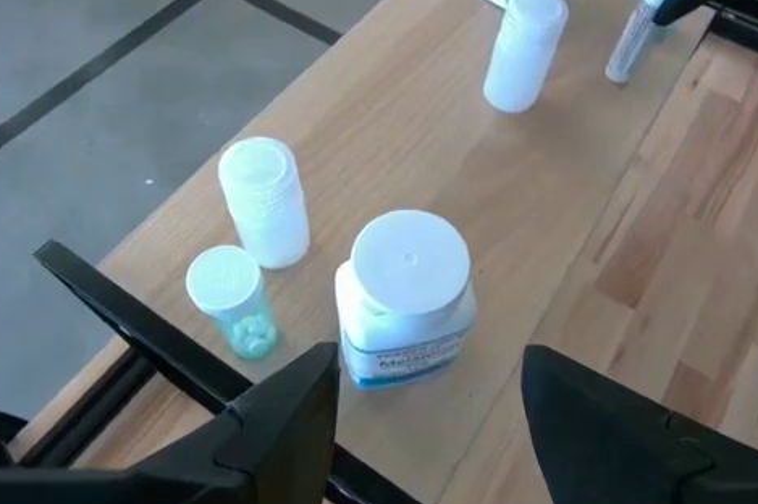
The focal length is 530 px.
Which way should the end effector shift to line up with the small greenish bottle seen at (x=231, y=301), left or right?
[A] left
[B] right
A
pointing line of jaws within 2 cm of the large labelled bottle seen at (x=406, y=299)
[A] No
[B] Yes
B
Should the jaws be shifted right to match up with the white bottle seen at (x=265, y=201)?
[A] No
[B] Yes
A
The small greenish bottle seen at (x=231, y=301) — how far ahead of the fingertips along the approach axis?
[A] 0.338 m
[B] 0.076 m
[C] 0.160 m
B
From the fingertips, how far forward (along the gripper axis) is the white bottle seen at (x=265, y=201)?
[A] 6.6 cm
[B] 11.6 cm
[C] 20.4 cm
B
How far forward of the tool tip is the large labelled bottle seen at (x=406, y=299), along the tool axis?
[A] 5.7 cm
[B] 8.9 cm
A
